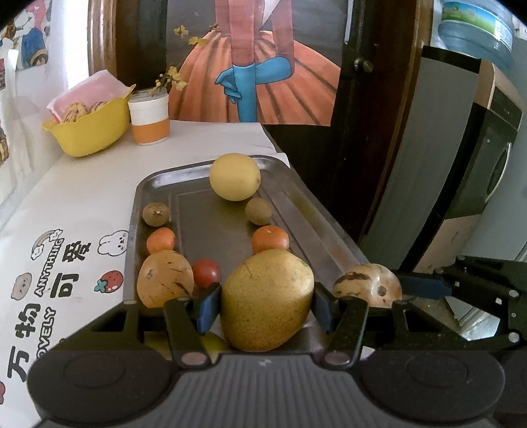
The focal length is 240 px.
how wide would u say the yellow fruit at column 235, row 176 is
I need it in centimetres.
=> I'd estimate 5.8 centimetres.
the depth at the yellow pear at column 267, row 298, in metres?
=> Roughly 0.120 metres.
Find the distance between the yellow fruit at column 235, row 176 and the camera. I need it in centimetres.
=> Somewhere near 25.7 centimetres.
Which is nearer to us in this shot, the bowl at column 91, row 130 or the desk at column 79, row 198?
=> Closer: the desk
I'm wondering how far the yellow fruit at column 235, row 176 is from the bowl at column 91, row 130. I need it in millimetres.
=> approx 320 millimetres
